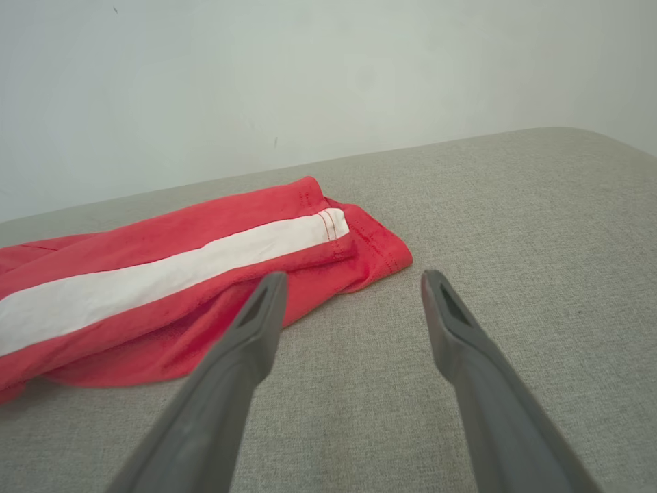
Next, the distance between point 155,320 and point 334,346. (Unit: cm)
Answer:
10.9 cm
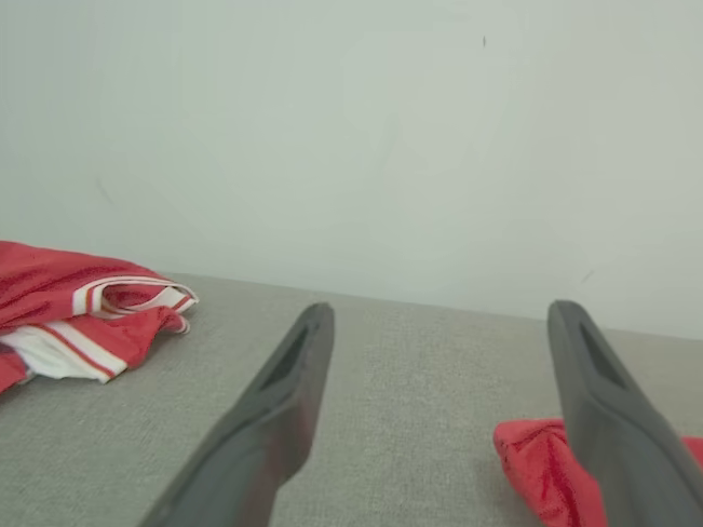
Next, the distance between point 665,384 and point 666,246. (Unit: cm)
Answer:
30.0 cm
